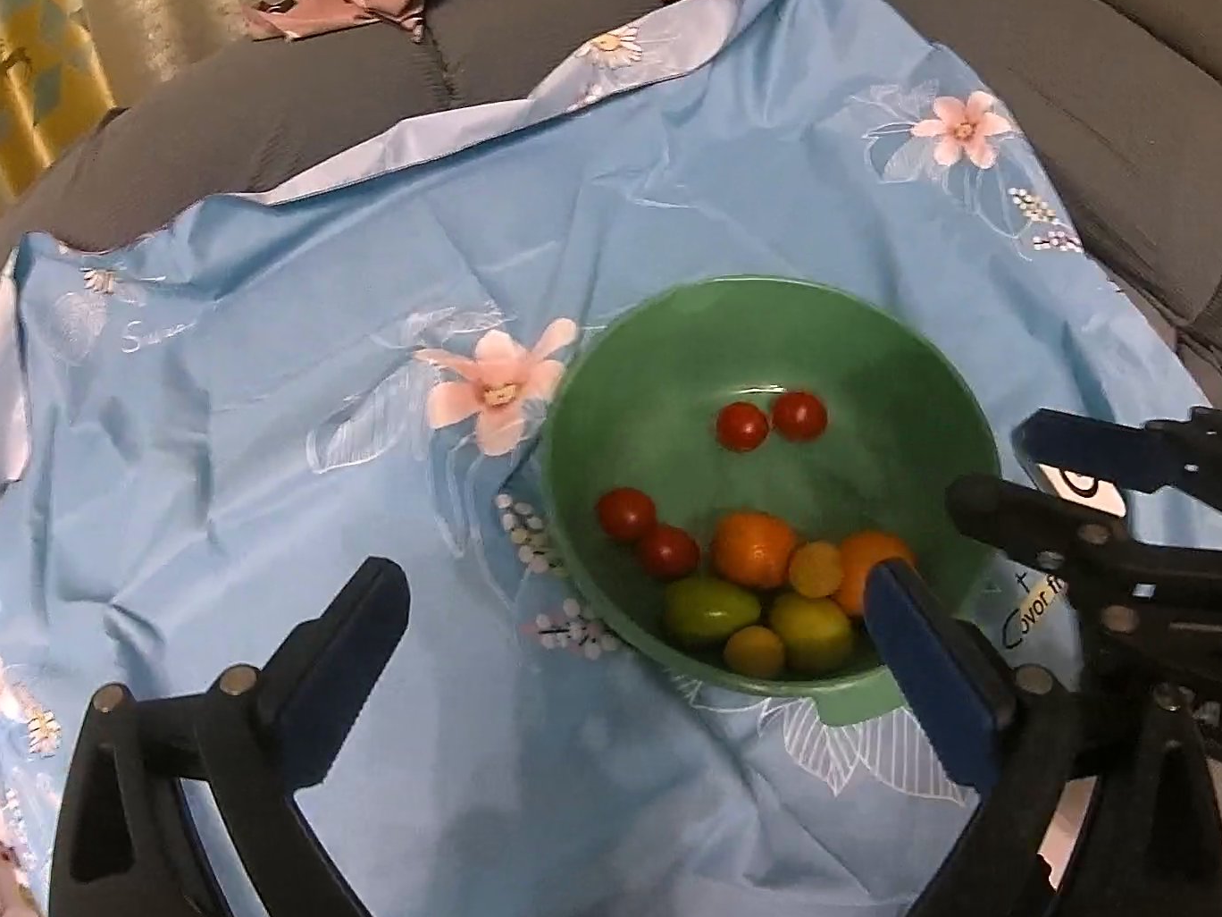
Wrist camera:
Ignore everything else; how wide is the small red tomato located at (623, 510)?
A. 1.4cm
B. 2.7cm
B.
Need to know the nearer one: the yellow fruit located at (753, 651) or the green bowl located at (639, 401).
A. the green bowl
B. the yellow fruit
B.
